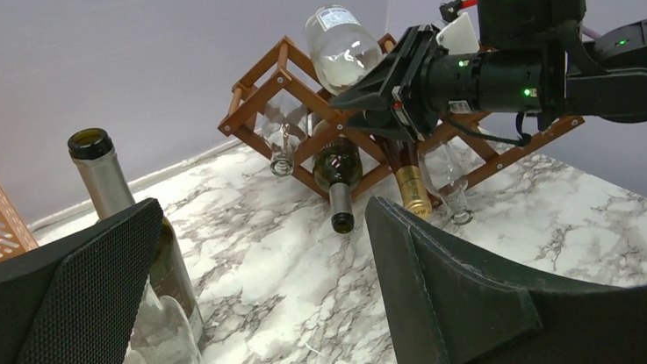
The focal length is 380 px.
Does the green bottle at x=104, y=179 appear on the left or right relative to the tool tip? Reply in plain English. The lateral correction needed for the green bottle at x=104, y=179 is to the left.
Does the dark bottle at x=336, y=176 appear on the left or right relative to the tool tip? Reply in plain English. The lateral correction needed for the dark bottle at x=336, y=176 is to the right.
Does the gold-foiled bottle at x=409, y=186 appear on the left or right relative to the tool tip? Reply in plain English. The lateral correction needed for the gold-foiled bottle at x=409, y=186 is to the right.
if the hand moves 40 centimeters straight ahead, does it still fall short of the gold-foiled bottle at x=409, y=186 no
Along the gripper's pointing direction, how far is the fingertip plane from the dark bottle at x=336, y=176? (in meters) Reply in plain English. The gripper's remaining advance to be level with the dark bottle at x=336, y=176 is 0.240 meters.
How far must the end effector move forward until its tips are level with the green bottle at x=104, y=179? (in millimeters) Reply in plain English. The approach depth from the fingertips to the green bottle at x=104, y=179 is about 82 millimeters.
